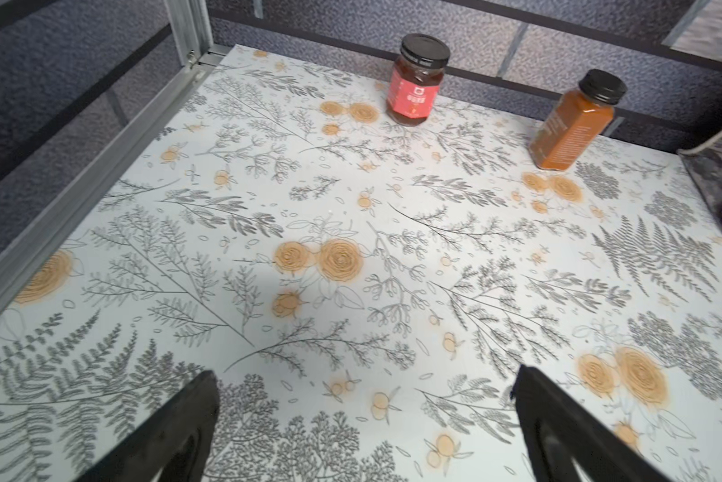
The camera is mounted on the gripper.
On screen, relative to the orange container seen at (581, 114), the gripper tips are lower.
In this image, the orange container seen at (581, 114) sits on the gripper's right.
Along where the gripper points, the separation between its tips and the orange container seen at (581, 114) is 271 millimetres.
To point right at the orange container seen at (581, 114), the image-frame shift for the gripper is up.
